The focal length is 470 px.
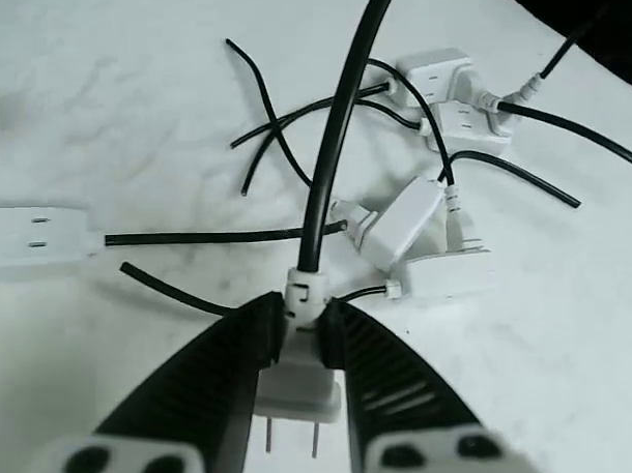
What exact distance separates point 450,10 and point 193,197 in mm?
257

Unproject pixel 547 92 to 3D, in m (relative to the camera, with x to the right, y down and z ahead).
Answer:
(0.172, -0.107, 0.347)

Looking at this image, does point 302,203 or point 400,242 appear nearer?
point 400,242

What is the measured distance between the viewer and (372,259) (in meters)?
0.24

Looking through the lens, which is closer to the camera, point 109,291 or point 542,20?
point 109,291

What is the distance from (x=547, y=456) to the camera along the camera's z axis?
0.750 ft

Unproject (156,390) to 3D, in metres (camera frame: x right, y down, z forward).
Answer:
(-0.032, 0.031, 0.093)

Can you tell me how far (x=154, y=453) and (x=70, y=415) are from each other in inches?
5.86

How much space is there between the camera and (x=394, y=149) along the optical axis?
292 millimetres

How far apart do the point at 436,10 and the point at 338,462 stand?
0.32 meters

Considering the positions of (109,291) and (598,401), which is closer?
(109,291)

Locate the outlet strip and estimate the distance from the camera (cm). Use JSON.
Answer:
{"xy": [33, 237], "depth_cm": 21.7}

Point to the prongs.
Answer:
(315, 440)

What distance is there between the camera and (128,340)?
21.2 centimetres

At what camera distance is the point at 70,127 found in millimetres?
251

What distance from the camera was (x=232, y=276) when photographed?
0.23m

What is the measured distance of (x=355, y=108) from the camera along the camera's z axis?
301 millimetres

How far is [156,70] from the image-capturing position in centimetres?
27.9

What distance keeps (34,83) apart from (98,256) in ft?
0.36

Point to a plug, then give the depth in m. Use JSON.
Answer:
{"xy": [294, 385], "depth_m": 0.128}
